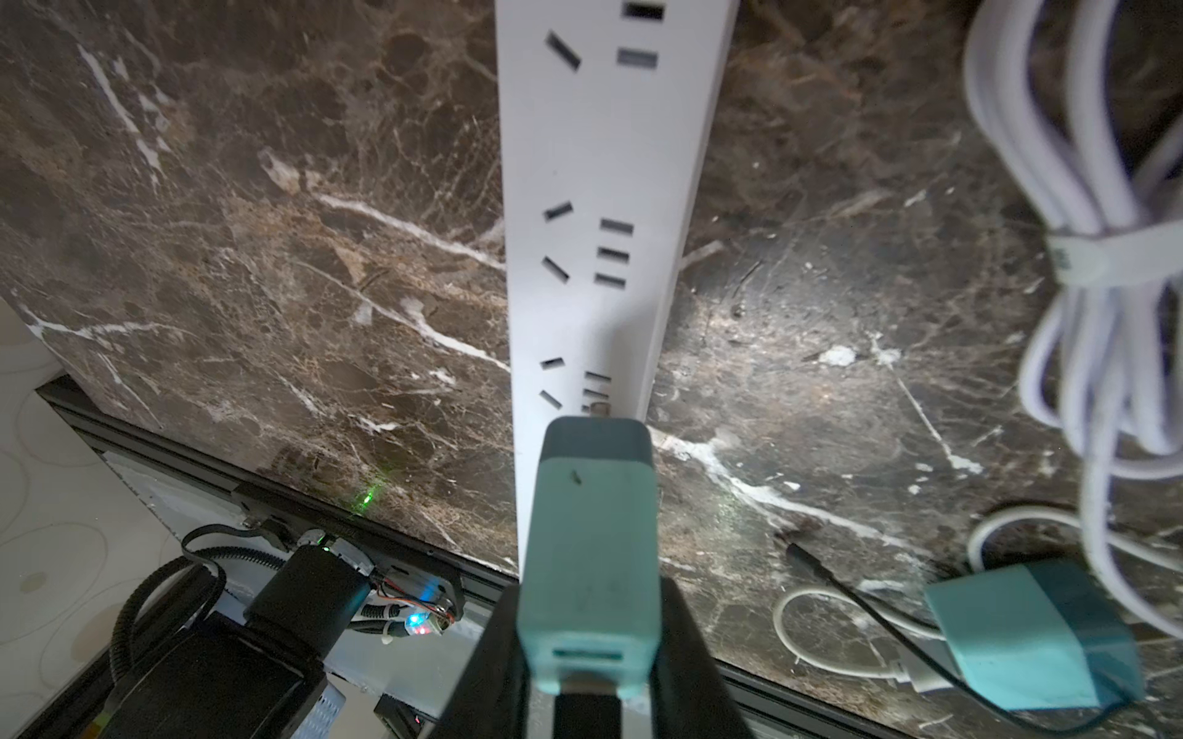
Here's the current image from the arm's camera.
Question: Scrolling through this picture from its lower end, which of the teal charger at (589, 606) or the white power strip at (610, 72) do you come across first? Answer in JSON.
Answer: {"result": "the teal charger"}

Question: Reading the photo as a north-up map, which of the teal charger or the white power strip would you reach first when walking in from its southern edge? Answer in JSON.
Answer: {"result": "the teal charger"}

